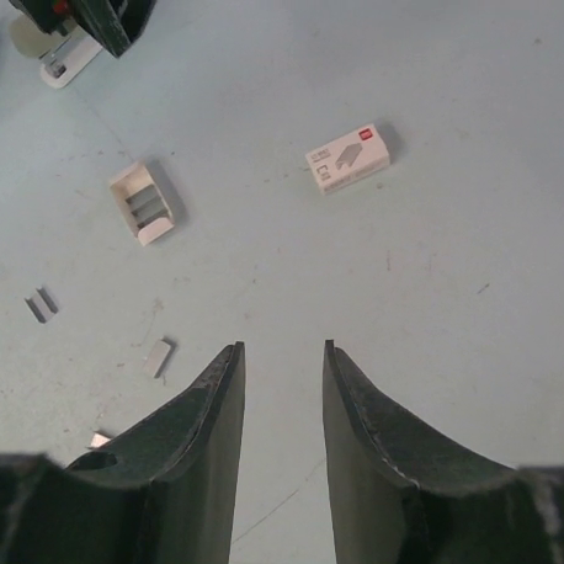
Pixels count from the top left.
Prompt: At what distance from the camera does the small white box at (354, 157) appear, in m? Return JSON.
Response: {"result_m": 0.380}

Prompt: Please work out how wide the small white box at (354, 157) is. I need it in m. Return JSON.
Response: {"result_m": 0.033}

Prompt: How long is the small white box at (354, 157) in actual size, in m? Return JSON.
Response: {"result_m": 0.054}

